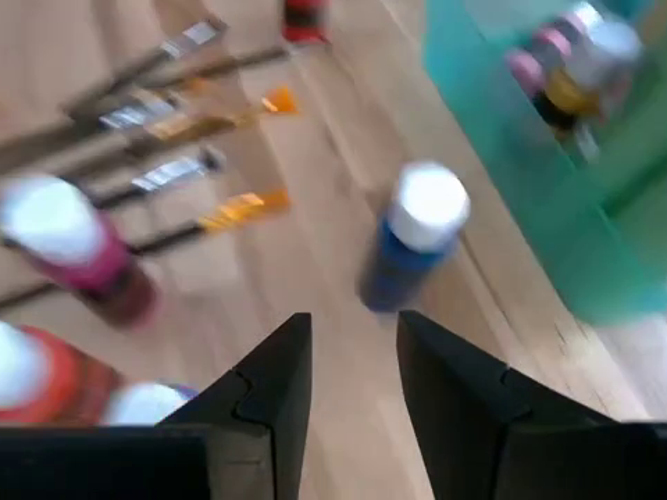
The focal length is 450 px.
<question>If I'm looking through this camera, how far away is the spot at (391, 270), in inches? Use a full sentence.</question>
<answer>The estimated depth of the spot at (391, 270) from the camera is 7.9 inches.</answer>
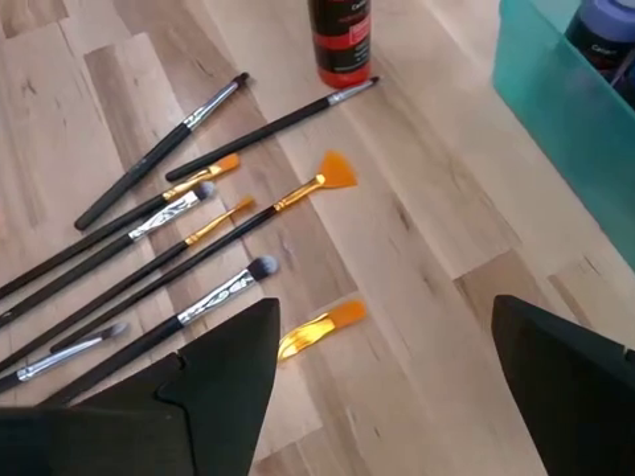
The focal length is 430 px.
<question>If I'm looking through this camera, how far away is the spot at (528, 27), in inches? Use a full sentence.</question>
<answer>The estimated depth of the spot at (528, 27) from the camera is 7.9 inches.</answer>
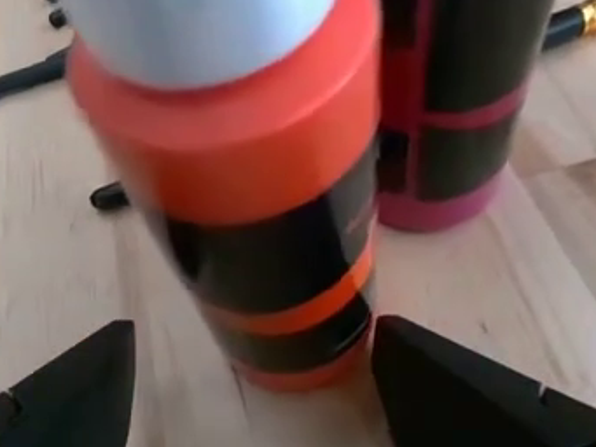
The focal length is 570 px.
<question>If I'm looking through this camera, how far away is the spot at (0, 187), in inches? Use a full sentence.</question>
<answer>The estimated depth of the spot at (0, 187) from the camera is 5.9 inches.</answer>
